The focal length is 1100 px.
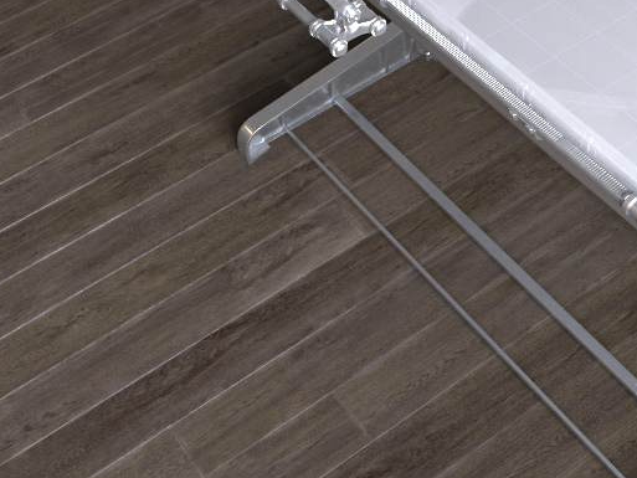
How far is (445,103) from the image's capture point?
6.97 feet

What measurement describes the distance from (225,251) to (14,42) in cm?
78

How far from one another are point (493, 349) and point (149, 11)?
1.12 m

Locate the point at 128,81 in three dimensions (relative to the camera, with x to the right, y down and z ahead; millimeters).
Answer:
(-389, -324, 2262)

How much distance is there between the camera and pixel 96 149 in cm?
216

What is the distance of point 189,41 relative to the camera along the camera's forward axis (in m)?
2.32

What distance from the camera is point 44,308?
6.36ft

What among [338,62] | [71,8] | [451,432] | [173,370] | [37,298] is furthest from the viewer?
[71,8]

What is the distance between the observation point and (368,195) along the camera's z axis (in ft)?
6.58

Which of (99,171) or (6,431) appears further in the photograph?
(99,171)

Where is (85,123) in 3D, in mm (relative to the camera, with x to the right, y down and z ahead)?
(-464, -230, 2204)

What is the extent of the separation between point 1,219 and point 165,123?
0.36 metres

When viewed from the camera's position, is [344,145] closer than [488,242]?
No

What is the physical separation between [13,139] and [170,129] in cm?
32

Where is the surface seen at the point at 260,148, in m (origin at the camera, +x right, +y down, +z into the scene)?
(-0.11, -0.17, 2.10)

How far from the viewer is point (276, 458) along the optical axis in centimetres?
171

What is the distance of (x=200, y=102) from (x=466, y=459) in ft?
3.05

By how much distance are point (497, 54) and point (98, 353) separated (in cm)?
103

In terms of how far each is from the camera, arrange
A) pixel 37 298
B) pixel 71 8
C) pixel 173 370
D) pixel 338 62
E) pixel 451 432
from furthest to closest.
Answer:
1. pixel 71 8
2. pixel 338 62
3. pixel 37 298
4. pixel 173 370
5. pixel 451 432

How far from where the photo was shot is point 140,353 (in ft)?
6.10

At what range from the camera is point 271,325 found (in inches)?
73.2

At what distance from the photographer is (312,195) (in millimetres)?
2021

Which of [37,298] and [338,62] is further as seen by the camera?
[338,62]
